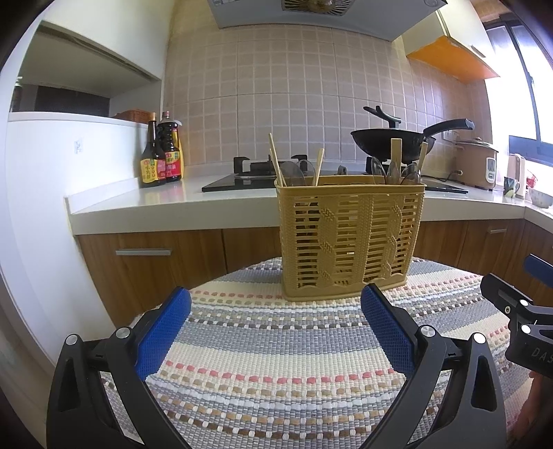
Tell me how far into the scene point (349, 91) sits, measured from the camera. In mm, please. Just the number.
788
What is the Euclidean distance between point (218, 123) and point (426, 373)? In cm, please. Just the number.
98.0
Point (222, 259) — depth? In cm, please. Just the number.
38.5
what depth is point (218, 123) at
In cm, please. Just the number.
82.5
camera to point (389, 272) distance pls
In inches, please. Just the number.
9.9
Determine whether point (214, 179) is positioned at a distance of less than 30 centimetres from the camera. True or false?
False
